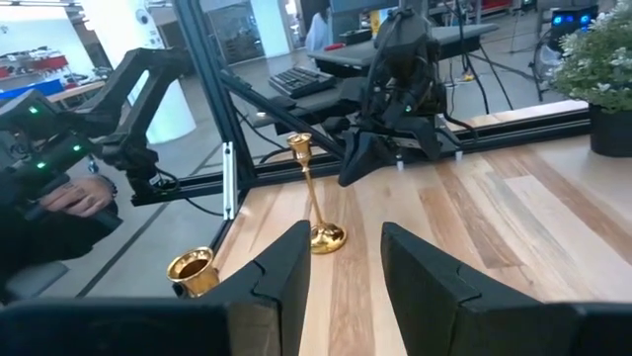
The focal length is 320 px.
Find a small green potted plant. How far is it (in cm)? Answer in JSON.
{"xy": [593, 73], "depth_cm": 41.4}
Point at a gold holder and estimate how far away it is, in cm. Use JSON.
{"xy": [328, 232], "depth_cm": 45.4}
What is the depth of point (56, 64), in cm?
339.2
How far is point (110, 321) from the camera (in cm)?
3.4
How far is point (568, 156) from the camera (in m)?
0.504
